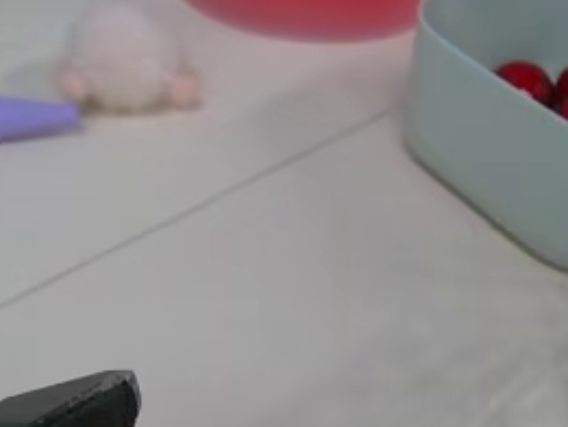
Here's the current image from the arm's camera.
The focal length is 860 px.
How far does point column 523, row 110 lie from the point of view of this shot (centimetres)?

~32.0cm

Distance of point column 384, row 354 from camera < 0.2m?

No

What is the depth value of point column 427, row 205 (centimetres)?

~35.7cm

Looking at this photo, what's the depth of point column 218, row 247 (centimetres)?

~32.6cm

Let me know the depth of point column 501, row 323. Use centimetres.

~29.9cm

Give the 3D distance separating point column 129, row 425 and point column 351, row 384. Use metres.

~0.183m

